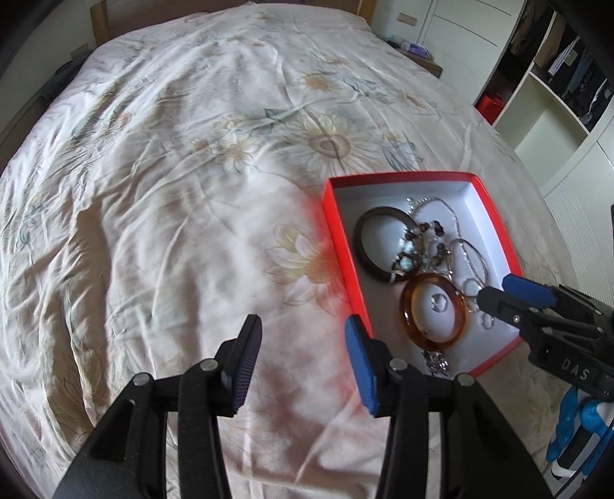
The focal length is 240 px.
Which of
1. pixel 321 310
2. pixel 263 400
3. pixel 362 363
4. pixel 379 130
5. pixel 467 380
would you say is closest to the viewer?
pixel 467 380

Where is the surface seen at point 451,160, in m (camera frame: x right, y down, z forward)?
(0.228, -0.151, 0.289)

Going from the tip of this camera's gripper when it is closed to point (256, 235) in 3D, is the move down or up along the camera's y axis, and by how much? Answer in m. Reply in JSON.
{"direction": "up", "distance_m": 0.055}

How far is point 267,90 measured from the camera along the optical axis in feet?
1.047

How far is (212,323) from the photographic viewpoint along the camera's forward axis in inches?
7.01

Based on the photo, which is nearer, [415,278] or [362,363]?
[362,363]

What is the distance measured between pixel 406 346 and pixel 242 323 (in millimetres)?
142

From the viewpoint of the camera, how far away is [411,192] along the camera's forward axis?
0.791ft

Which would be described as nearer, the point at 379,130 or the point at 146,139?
the point at 146,139

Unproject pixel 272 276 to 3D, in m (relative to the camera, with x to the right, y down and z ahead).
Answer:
(-0.026, 0.015, 0.194)

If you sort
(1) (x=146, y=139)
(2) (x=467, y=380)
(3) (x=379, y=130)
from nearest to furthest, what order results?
(2) (x=467, y=380), (1) (x=146, y=139), (3) (x=379, y=130)

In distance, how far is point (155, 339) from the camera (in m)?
0.163

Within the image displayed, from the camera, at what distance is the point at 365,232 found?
221 millimetres

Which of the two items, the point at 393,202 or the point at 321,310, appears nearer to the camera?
the point at 321,310

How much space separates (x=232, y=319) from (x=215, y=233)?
0.273ft

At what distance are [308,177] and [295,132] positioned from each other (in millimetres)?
84

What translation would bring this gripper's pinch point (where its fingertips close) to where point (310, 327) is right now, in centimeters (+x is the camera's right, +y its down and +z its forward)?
(0.5, 2.0, 5.3)

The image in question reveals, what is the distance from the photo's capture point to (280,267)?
198mm

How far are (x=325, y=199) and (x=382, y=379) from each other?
0.168 metres

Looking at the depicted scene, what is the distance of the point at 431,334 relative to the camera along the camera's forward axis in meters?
0.190

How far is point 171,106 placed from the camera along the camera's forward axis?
26.9cm

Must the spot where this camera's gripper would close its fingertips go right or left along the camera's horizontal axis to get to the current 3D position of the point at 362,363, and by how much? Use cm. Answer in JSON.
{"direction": "right", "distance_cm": 2.3}

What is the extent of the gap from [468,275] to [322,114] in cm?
28.5

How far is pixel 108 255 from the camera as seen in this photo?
0.593ft

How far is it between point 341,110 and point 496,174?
11.70 inches

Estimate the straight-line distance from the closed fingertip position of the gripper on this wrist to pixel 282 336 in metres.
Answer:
0.056

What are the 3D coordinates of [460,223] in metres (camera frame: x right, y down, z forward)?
(0.190, -0.042, 0.240)
